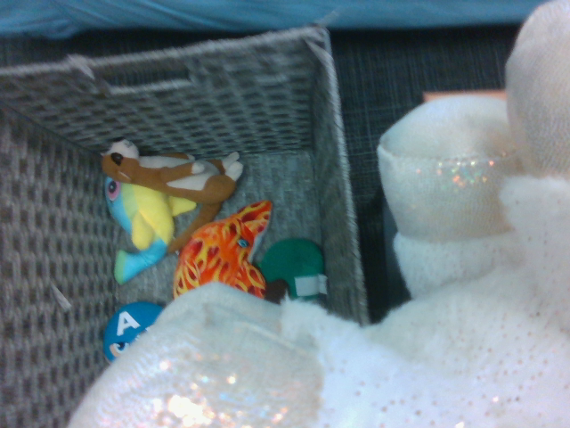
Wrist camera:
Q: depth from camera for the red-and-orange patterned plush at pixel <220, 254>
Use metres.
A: 0.817
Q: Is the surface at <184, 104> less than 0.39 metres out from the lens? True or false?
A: false
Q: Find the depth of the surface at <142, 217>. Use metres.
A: 0.851
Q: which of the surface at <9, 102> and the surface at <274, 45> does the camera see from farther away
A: surface at <9, 102>
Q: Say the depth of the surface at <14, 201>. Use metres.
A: 0.662
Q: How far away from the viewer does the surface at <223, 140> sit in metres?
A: 0.823
